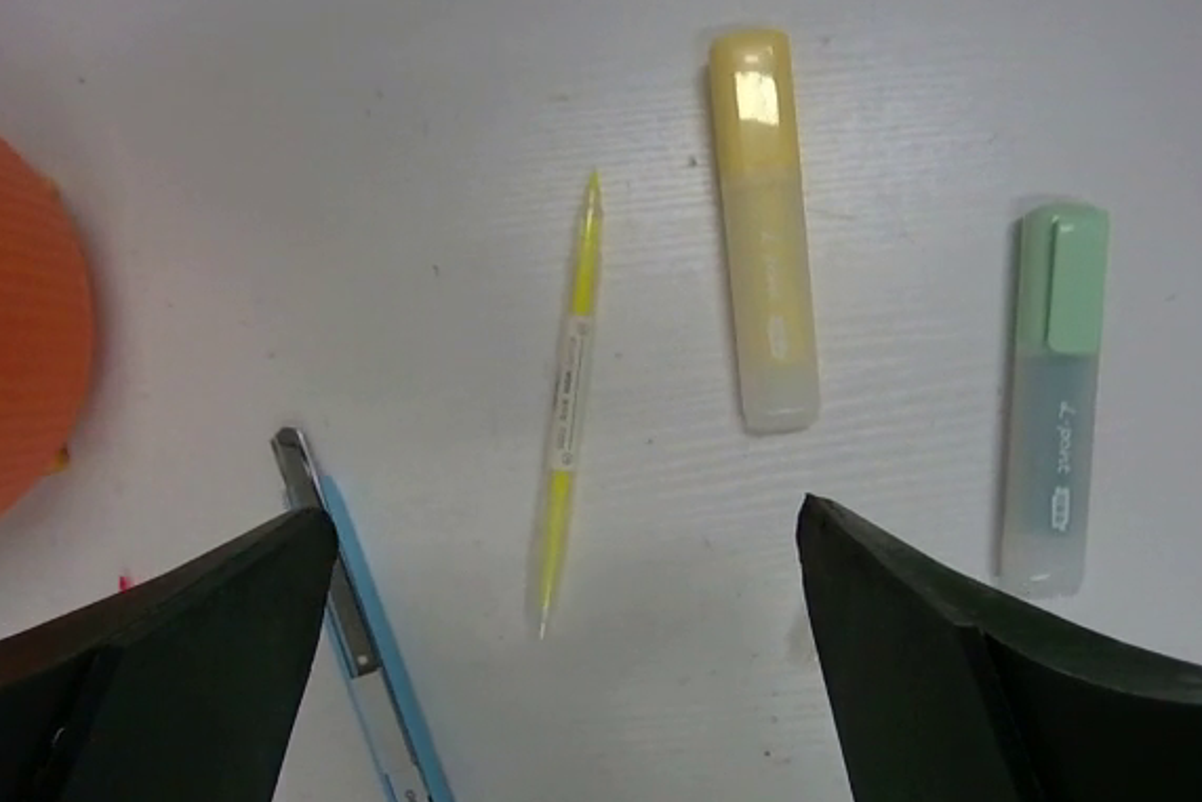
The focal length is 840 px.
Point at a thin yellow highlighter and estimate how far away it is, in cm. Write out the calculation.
Location: (577, 329)
Edges: (539, 636), (597, 177)
Apparent size = √((597 - 539)² + (636 - 177)²) = 463 px
Physical size ≈ 14.7 cm
Distance = focal length × physical size / apparent size = 840 × 14.7 / 463 = 26.7 cm
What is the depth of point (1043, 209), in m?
0.250
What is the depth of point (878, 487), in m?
0.262
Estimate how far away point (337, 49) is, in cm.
26.2
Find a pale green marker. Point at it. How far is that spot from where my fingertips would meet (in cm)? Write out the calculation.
Where the fingertips would meet: pixel (563, 522), depth ≈ 14.9 cm
Pale green marker: pixel (1064, 238), depth ≈ 24.6 cm
Ahead = object depth - fingertip depth = 24.6 - 14.9 = 9.7 cm
Right of the fingertips ≈ 14.6 cm
Down from the fingertips ≈ -7.2 cm
Total distance = √(ahead² + right² + down²) = √(9.7² + 14.6² + (-7.2)²) = 18.9 cm
